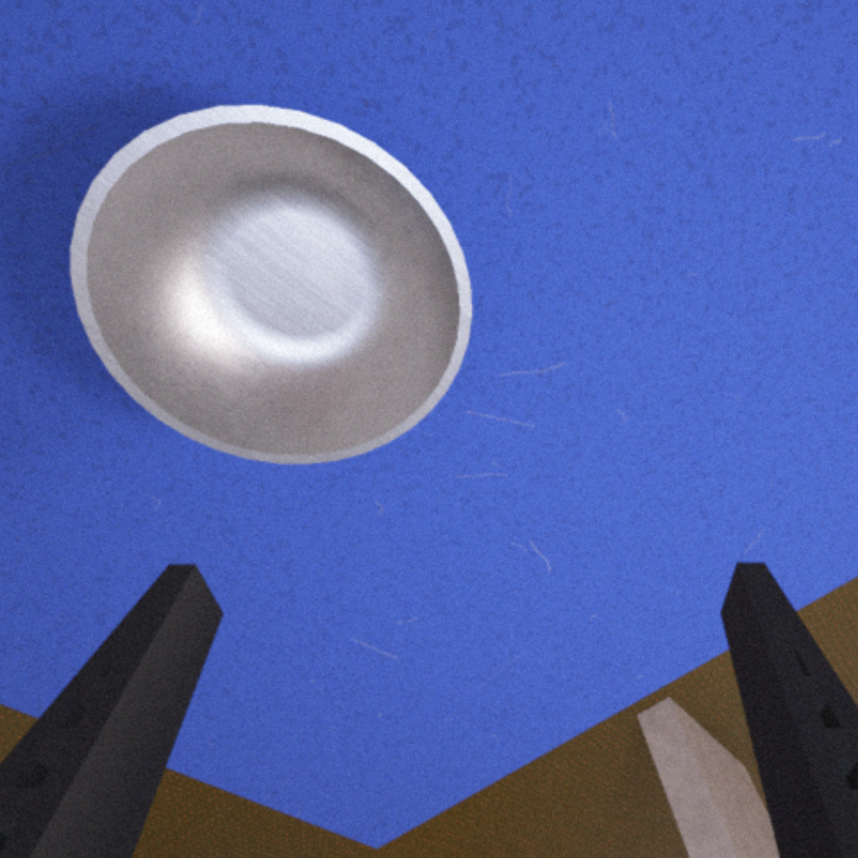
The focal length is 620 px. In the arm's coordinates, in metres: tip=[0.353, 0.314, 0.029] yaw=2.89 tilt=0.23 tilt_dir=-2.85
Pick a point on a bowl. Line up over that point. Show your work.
Bowl: pixel (270, 285)
Where the gripper would land: (429, 343)
Gap right in the picture ≈ -0.041 m
Gap up in the picture ≈ 0.014 m
Picture right, in the arm's axes = (cos(yaw), sin(yaw)) = (cos(2.89), sin(2.89)) = (-0.969, 0.249)
Picture up, in the arm's axes = (-sin(yaw), cos(yaw)) = (-0.249, -0.969)
Move = gap right · picture right + gap up · picture up = -0.041 · (-0.969, 0.249) + 0.014 · (-0.249, -0.969) = (0.036, -0.024) m
Target = tip + move = (0.353, 0.314) + (0.036, -0.024) = (0.389, 0.290) m
Length of the move = √(0.036² + (-0.024)²) = 0.043 m
Lined up already (within 0.02 m)? 0.043 ≥ 0.02, so no
